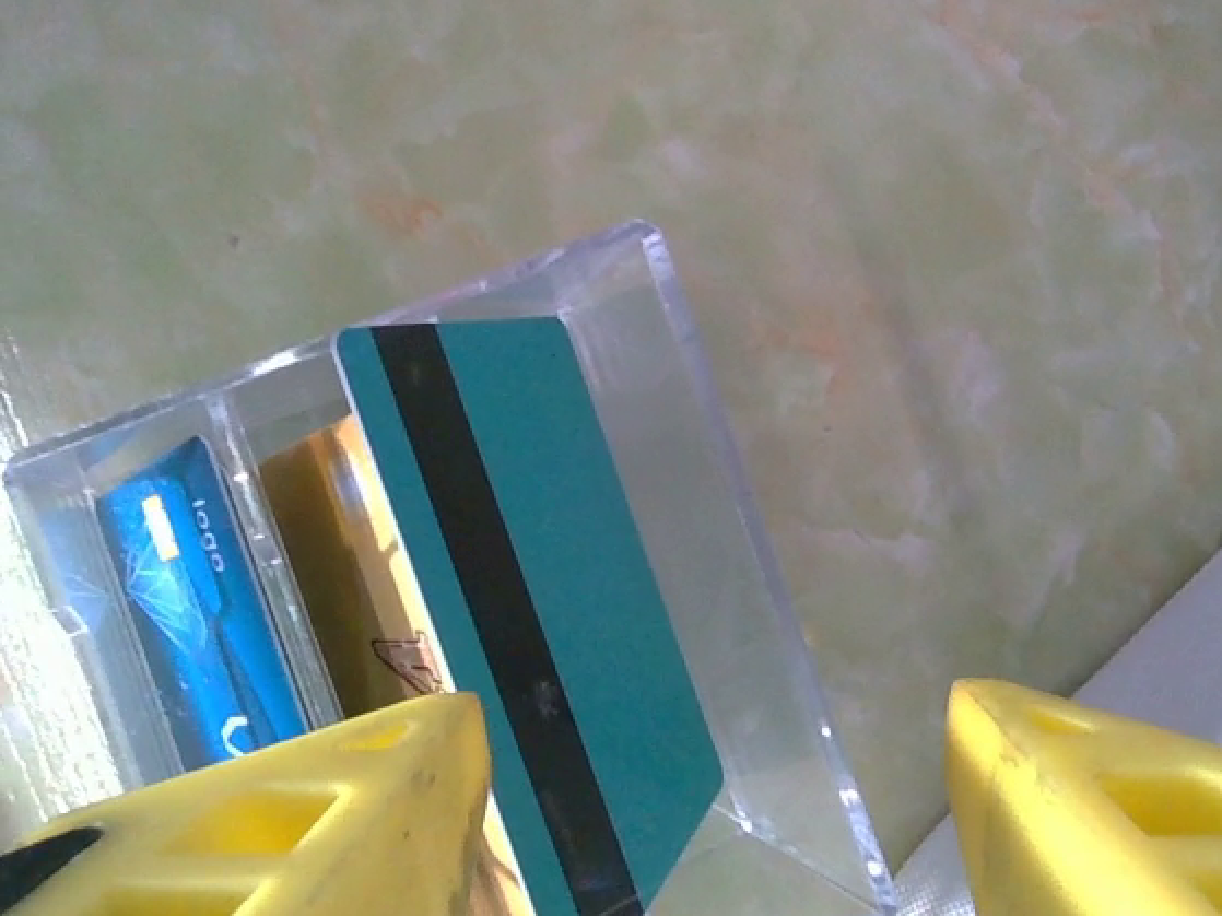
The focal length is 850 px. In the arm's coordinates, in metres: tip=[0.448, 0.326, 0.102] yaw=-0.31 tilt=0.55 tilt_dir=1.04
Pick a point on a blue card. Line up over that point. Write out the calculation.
Blue card: at (167, 523)
Spot straight below the gripper: (662, 613)
Error right in the picture ≈ -0.084 m
Error up in the picture ≈ 0.022 m
Picture right, in the arm's axes = (cos(yaw), sin(yaw)) = (cos(-0.31), sin(-0.31)) = (0.952, -0.305)
Picture up, in the arm's axes = (-sin(yaw), cos(yaw)) = (0.305, 0.952)
Move = error right × picture right + error up × picture up = -0.084 × (0.952, -0.305) + 0.022 × (0.305, 0.952) = (-0.073, 0.047) m
New position = tip + move = (0.448, 0.326) + (-0.073, 0.047) = (0.375, 0.373) m
Distance to move = √((-0.073)² + 0.047²) = 0.087 m
Already lined up (within 0.02 m)? 0.087 ≥ 0.02, so no
